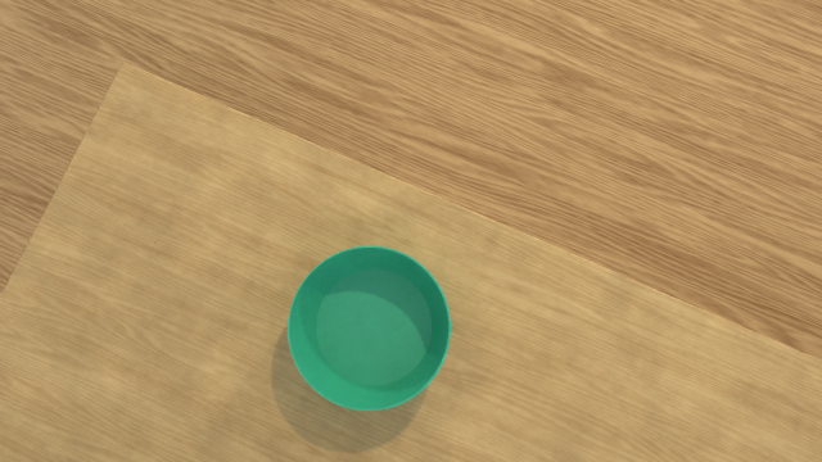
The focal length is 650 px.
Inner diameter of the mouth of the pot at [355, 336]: 0.165 m
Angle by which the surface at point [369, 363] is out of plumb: 90°
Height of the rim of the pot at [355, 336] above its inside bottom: 0.066 m
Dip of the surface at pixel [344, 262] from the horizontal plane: 75°
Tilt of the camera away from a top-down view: 8°
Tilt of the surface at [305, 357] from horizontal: 78°
